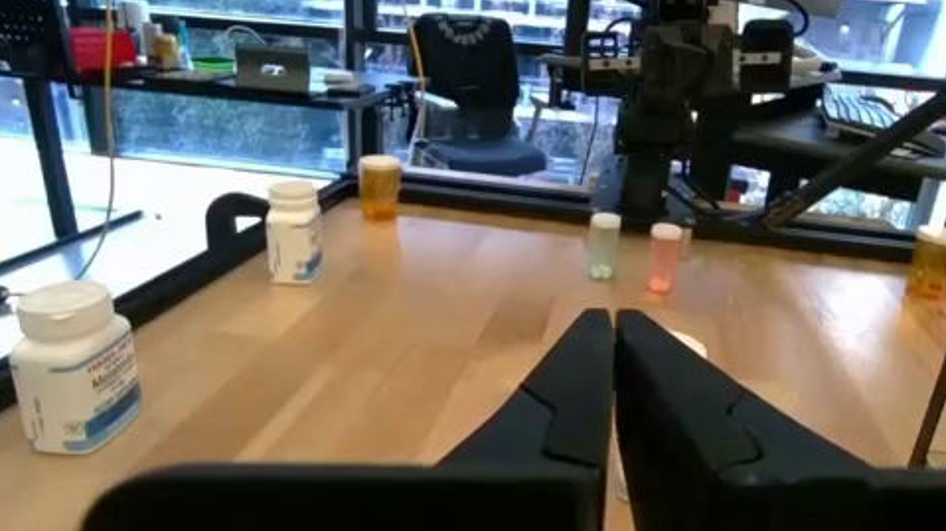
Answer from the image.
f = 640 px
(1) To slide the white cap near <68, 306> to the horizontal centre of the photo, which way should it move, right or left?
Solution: right
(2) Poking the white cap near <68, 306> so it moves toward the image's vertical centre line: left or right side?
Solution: left
